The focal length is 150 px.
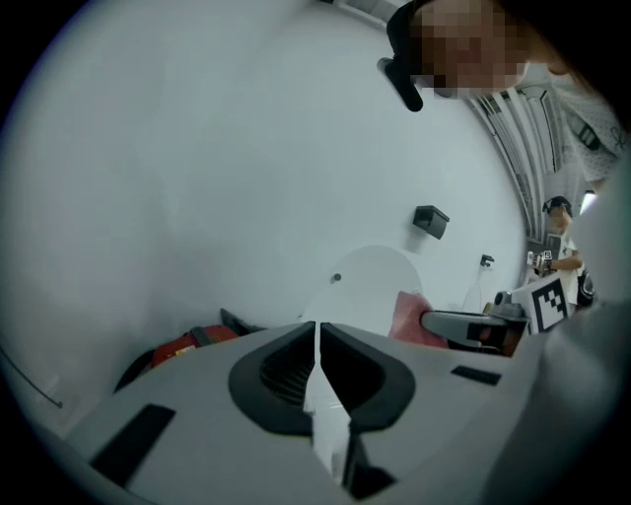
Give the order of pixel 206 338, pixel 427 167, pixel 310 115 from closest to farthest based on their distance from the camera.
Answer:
pixel 206 338, pixel 310 115, pixel 427 167

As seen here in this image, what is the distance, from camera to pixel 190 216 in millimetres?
476

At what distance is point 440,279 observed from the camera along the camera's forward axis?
819mm

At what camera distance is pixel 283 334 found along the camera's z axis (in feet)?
0.280

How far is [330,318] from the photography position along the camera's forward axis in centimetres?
28.6

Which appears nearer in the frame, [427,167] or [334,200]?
[334,200]

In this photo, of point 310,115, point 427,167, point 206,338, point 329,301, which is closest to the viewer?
point 329,301

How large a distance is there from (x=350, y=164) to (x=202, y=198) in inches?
24.18

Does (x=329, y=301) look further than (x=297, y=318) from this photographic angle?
No

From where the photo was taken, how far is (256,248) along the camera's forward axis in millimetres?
558

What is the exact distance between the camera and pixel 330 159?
54.9 centimetres

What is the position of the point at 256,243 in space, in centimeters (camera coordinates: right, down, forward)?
(-23.7, -3.3, 55.5)

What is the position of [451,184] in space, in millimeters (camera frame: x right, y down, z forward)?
(847, -425, 713)

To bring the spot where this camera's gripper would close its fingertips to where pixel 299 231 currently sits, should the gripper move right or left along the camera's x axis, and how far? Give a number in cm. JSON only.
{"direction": "left", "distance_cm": 8.2}

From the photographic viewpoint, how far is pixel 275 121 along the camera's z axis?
46.8 centimetres

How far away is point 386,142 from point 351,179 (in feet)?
0.935

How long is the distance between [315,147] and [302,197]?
0.217 meters

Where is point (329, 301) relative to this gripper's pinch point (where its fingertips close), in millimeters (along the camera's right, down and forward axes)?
(16, 45, 175)

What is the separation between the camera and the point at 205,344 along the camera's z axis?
293 millimetres

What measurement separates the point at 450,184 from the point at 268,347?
1.173 m

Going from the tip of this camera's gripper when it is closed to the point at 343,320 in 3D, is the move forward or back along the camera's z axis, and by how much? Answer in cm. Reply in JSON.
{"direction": "forward", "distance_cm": 19.0}

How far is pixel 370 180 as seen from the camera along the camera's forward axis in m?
0.603

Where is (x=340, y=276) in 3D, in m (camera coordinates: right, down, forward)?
(0.045, 0.049, 0.288)

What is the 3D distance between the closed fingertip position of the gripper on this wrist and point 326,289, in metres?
0.173

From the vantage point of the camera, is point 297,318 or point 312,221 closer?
point 312,221

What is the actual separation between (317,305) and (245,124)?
68.4 centimetres

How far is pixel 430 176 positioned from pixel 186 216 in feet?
3.935
